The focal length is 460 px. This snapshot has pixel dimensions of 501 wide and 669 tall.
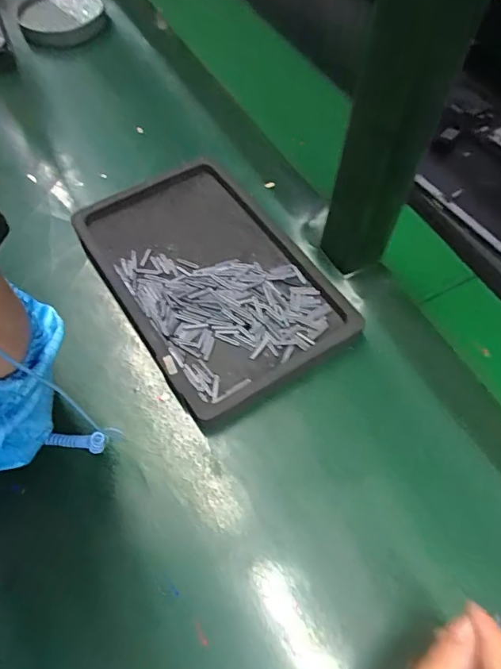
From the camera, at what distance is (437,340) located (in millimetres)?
393

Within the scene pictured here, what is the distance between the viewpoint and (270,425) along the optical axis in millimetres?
364

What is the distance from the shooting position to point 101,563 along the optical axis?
32.1 cm

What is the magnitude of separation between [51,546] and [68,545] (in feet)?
0.036

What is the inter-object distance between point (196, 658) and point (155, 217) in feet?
1.194

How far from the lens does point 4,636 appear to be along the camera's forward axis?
279mm

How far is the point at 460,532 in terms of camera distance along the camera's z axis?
306 mm

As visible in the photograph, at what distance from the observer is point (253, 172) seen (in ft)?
1.633

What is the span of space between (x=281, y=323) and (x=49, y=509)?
0.227 metres

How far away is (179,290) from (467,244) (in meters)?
0.270

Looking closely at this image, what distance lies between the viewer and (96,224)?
0.422m

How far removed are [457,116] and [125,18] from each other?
420 mm

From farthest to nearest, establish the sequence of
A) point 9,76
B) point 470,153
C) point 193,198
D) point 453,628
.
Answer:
point 9,76 > point 470,153 > point 193,198 > point 453,628

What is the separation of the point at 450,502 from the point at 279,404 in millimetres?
142

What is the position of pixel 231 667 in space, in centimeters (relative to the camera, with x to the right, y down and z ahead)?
(-1.3, 23.1, 29.9)

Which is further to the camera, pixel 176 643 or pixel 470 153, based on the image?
pixel 470 153

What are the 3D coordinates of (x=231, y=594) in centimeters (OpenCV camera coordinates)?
(-1.4, 19.2, 32.4)

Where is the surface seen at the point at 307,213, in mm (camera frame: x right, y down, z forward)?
(55, -114, 462)

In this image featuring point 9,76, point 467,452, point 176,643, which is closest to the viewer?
point 176,643

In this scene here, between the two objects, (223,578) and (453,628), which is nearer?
(453,628)

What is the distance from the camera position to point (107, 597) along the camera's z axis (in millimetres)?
311

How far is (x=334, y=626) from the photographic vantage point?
303mm

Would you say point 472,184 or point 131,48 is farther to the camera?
point 131,48
